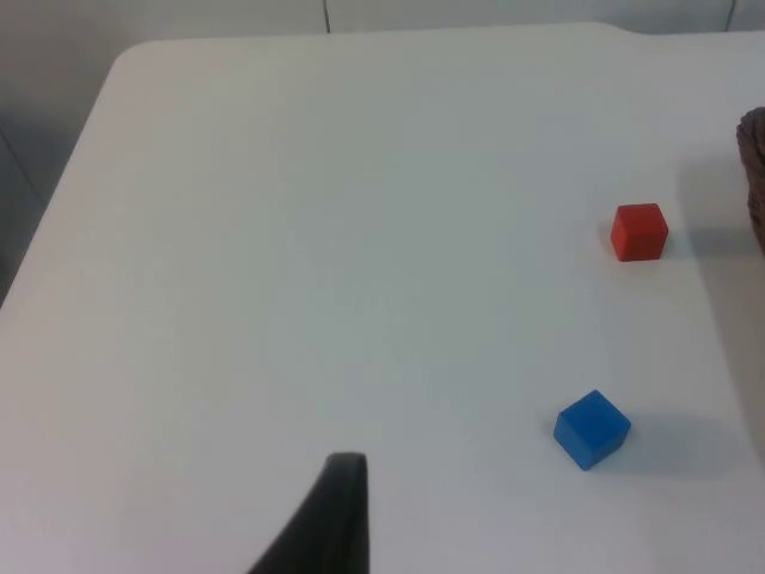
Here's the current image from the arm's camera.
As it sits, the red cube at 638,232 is 0.030 metres tall.
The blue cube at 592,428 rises 0.027 metres from the tabletop.
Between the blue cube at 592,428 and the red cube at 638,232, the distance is 0.162 metres.
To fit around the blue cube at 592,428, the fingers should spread 0.037 metres.
